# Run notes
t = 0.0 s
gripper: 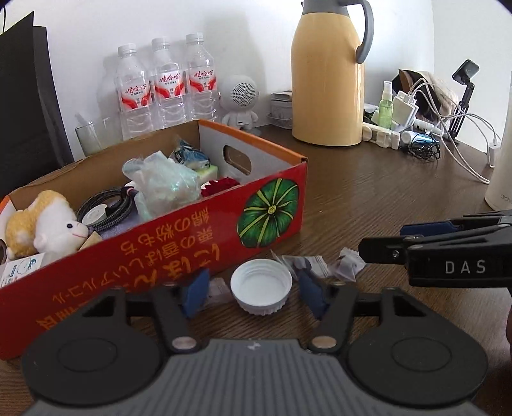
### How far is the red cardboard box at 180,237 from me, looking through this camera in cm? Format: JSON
{"result_cm": 14.1}

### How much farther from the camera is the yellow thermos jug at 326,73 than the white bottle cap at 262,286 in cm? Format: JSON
{"result_cm": 18.1}

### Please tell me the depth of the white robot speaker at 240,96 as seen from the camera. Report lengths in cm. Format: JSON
{"result_cm": 41.2}

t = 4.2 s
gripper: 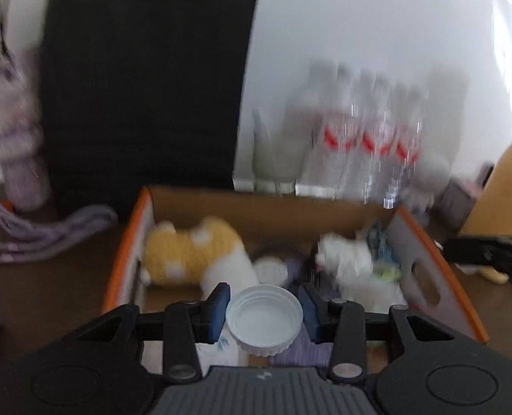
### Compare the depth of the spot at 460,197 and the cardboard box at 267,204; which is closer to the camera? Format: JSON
{"result": "cardboard box at 267,204"}

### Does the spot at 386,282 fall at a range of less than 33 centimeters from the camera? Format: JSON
{"result": true}

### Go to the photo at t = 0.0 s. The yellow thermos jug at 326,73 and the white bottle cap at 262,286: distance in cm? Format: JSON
{"result_cm": 34.9}

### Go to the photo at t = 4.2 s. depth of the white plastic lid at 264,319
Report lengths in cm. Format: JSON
{"result_cm": 13.2}

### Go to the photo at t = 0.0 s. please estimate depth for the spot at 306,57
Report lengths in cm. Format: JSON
{"result_cm": 33.1}

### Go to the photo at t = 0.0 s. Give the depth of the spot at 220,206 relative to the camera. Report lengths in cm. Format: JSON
{"result_cm": 14.8}

